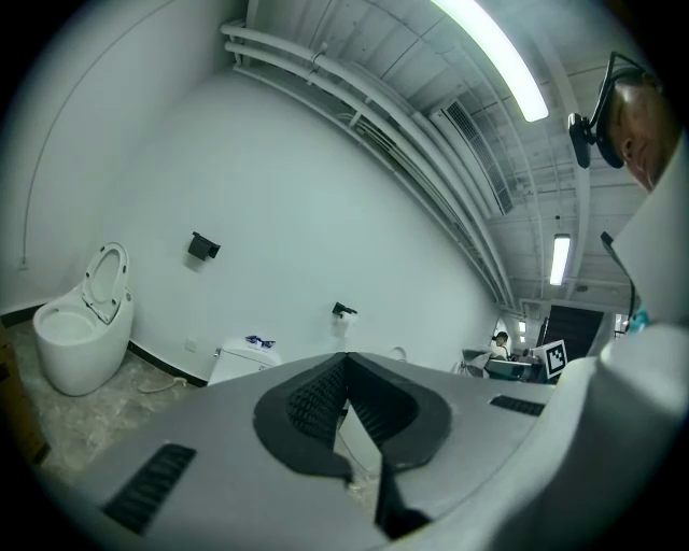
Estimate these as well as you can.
[request] Find which of pixel (254,344) and pixel (313,314) lies farther from the camera.
A) pixel (254,344) B) pixel (313,314)
[reply] B
[request] Does pixel (409,205) sit beyond the 3 m mark from the camera?
A) Yes B) No
[reply] B
[request] Need to know if pixel (289,171) is further from the camera than pixel (337,345).
A) No B) Yes
[reply] A
[request] Does pixel (320,188) lie farther from the camera than pixel (248,281)?
A) No B) Yes
[reply] B
[request] How long would a straight line from pixel (337,345) to pixel (248,281) be?
A) 8.43 m B) 0.91 m C) 4.01 m D) 1.90 m
[reply] B
[request] If you measured straight from pixel (254,344) to pixel (289,171) with a ruler, what would you get?
A) 1.25 m B) 0.60 m
[reply] A
[request] Calculate the distance from pixel (313,314) to pixel (320,188).
A) 1.02 m B) 0.52 m C) 0.27 m D) 0.14 m
[reply] A
